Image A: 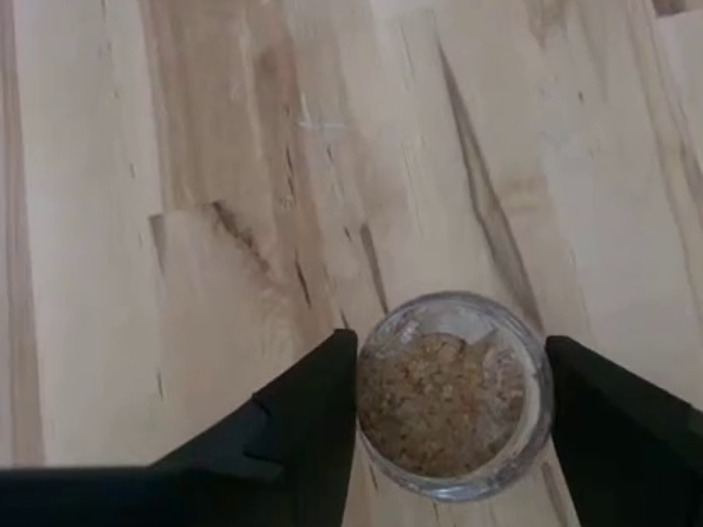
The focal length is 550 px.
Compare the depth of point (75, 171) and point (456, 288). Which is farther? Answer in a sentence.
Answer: The more distant is point (75, 171).
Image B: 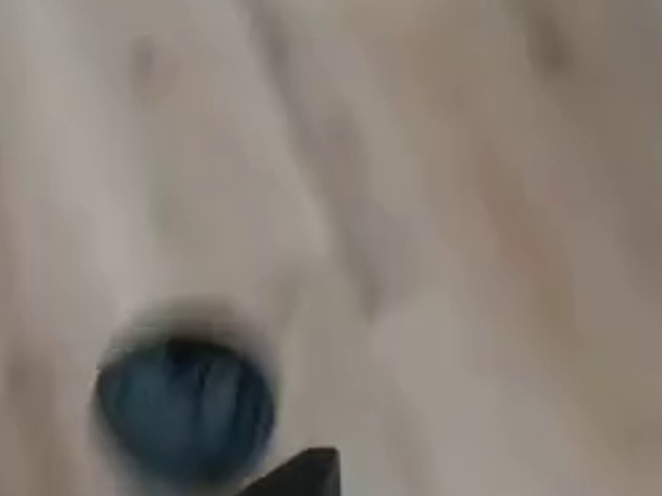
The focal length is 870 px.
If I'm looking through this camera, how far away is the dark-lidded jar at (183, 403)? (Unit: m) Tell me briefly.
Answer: 0.215m or so.
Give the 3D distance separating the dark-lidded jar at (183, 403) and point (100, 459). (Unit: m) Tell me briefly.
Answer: 0.114m
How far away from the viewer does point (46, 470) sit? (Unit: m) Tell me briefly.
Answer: Around 0.311m.
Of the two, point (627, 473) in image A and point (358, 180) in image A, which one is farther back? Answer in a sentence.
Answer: That's point (358, 180) in image A.
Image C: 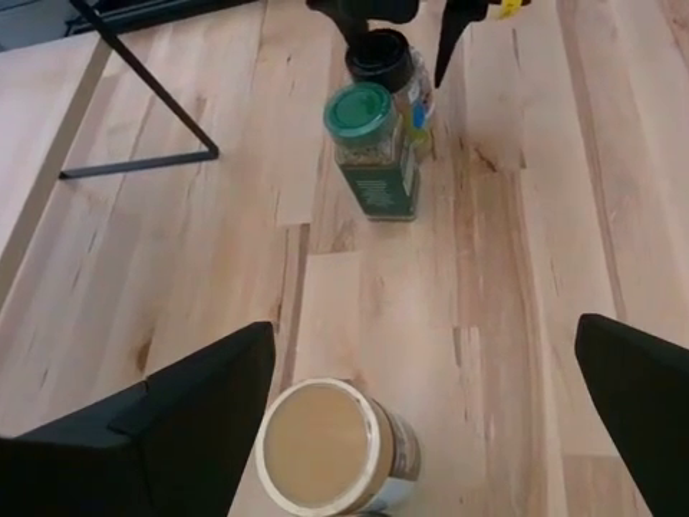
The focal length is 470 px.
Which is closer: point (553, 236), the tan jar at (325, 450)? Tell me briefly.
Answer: Closer: the tan jar at (325, 450)
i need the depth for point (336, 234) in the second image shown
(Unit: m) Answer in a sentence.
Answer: The depth is 0.367m.
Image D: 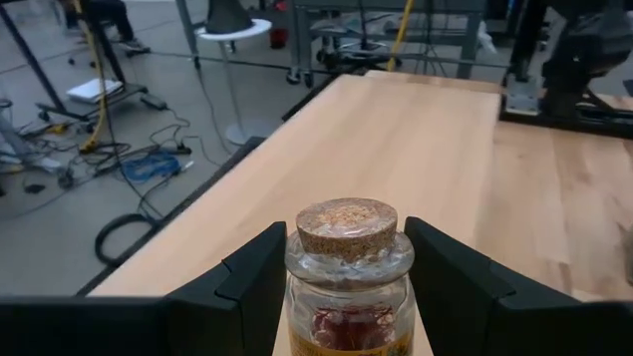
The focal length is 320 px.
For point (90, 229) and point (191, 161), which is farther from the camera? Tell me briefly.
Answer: point (191, 161)
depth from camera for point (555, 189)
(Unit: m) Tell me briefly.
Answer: Roughly 0.444m.
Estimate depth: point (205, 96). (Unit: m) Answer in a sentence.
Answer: It's roughly 2.763m from the lens.
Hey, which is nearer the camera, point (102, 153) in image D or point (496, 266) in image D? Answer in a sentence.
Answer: Pretty sure it's point (496, 266) in image D.
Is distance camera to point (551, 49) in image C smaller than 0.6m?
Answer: Yes
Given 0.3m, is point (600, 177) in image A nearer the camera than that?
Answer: Yes
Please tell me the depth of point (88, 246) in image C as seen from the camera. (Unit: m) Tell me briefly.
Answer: Depth: 0.471m.
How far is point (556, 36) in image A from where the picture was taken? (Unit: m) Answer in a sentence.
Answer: It's about 0.173m away.
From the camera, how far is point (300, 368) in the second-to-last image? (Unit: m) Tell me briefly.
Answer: Roughly 0.341m.
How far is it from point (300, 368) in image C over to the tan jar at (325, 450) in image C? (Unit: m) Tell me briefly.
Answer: Just about 0.141m.
